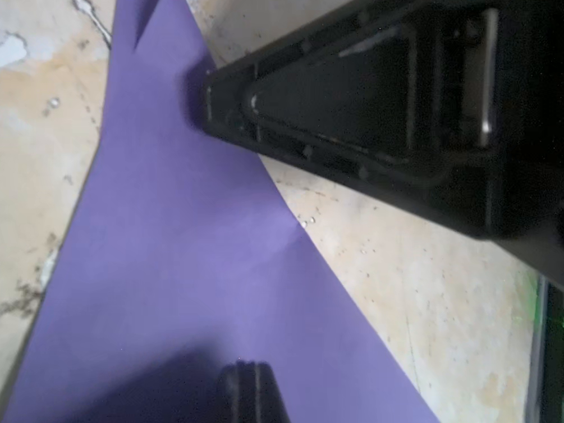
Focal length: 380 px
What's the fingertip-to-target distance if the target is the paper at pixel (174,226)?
Around 42mm, I'd say.
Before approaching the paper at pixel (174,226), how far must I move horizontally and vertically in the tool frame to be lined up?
The gripper should go 20mm to the left and 32mm up.
